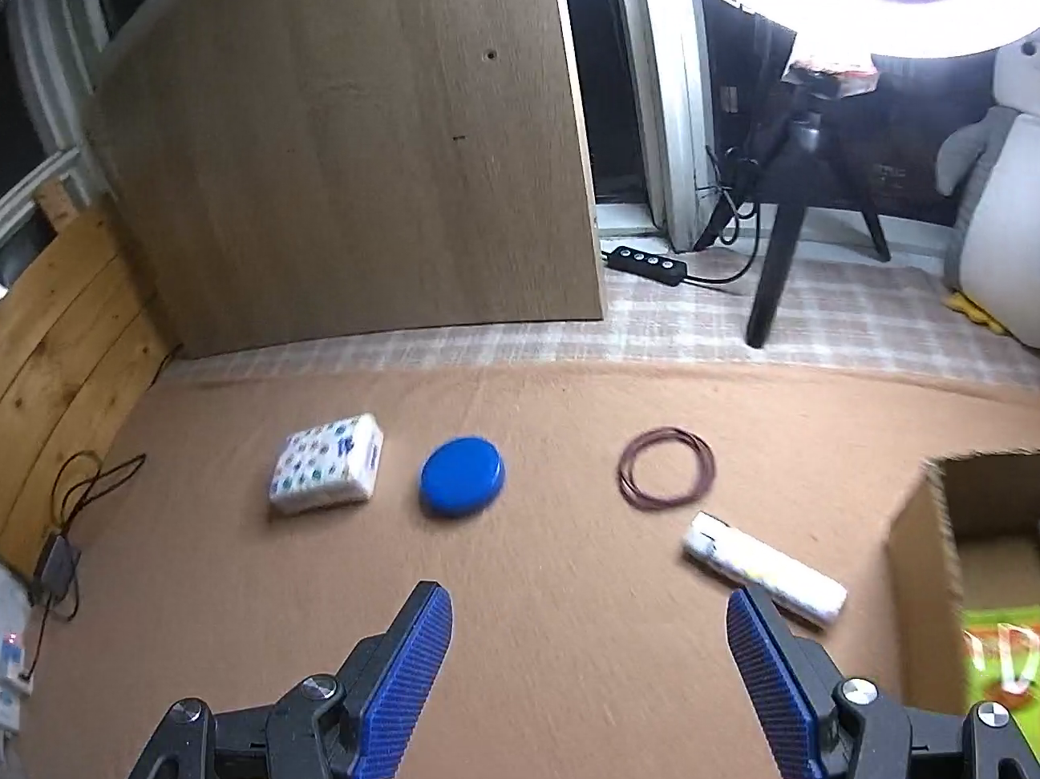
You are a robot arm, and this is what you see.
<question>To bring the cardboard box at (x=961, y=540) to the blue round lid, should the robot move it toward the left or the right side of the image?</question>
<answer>left</answer>
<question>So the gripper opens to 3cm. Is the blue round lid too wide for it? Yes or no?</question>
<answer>yes</answer>
